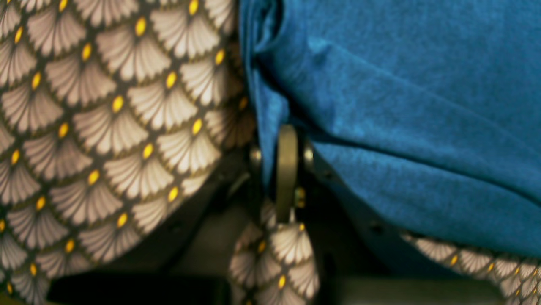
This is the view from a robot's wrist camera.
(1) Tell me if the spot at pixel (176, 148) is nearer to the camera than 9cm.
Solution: No.
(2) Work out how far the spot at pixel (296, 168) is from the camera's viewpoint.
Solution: 9.8cm.
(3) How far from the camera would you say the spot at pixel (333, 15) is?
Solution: 12.0cm.
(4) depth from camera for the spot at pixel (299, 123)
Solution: 11.8cm.
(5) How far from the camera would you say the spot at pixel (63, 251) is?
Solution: 12.0cm.
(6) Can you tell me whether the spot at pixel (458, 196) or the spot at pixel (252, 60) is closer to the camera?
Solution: The spot at pixel (252, 60).
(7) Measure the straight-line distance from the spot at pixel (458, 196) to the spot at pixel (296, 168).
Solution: 10.7cm.
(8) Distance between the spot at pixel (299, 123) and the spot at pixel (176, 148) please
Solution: 6.7cm.
